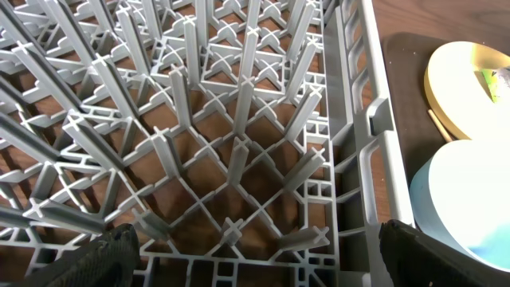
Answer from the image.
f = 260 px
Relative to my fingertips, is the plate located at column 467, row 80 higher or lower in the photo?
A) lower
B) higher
B) higher
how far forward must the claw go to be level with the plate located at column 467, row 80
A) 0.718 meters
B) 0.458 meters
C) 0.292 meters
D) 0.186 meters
C) 0.292 meters
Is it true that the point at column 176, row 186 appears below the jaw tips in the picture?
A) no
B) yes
A) no
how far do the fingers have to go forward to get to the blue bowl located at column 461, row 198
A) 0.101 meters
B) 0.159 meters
B) 0.159 meters
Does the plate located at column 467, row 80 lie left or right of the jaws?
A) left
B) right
B) right
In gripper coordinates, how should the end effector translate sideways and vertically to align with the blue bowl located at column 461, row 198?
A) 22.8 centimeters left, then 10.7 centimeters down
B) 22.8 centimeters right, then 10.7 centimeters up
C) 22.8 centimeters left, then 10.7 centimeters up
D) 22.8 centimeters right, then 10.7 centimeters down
D) 22.8 centimeters right, then 10.7 centimeters down
